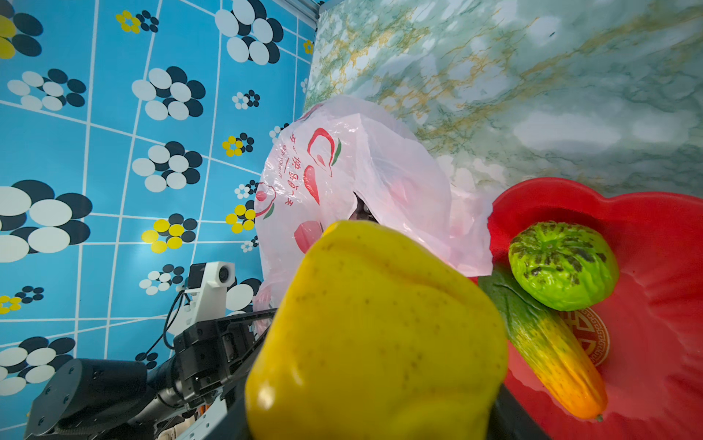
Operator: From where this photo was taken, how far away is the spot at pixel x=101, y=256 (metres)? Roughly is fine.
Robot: About 0.50 m.
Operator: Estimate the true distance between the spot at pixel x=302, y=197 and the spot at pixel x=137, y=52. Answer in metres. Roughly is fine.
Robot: About 0.44 m.
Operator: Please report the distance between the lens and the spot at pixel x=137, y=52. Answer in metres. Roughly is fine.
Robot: About 0.46 m.
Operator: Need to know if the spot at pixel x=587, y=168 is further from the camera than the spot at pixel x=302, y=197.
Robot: No.
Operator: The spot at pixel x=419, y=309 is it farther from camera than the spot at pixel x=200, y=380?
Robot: No.
